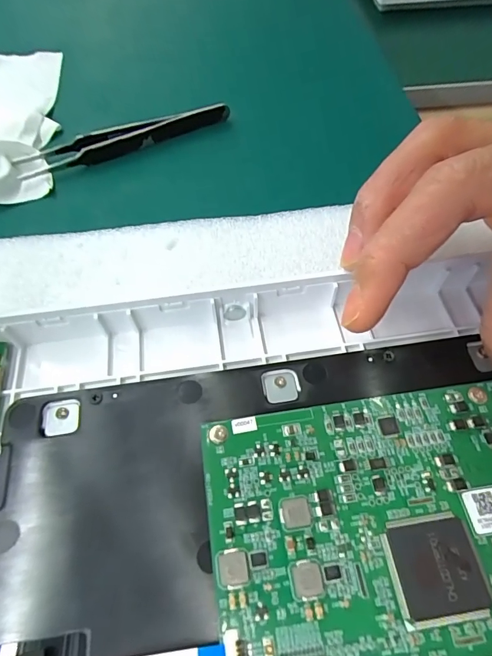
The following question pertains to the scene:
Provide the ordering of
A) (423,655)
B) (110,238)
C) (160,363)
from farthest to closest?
(110,238)
(160,363)
(423,655)

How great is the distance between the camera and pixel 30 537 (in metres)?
0.110

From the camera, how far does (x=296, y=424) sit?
12.1 cm

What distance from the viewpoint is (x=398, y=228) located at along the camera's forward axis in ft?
0.384

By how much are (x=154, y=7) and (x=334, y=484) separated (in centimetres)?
44.5

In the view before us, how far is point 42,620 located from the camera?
0.101 meters

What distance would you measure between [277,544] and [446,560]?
0.041m

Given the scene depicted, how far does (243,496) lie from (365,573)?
0.115 feet

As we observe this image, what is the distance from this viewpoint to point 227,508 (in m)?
0.110

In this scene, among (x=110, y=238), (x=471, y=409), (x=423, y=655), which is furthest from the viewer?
(x=110, y=238)

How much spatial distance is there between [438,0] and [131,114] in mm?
371

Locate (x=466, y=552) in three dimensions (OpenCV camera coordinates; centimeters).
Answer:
(5.5, 5.6, 10.3)

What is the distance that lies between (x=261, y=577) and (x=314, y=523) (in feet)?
0.061

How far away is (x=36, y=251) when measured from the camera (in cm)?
17.3

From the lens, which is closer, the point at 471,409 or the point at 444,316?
the point at 471,409

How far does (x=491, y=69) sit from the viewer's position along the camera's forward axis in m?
0.442

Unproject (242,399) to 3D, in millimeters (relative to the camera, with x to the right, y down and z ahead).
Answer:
(-1, 23, 131)

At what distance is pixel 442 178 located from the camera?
0.374ft

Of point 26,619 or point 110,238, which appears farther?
point 110,238

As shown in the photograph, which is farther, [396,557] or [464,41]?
[464,41]

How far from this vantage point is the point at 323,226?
179mm

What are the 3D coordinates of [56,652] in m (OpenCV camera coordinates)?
(-0.045, 0.077, 0.098)

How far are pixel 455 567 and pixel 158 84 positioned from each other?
0.553 metres
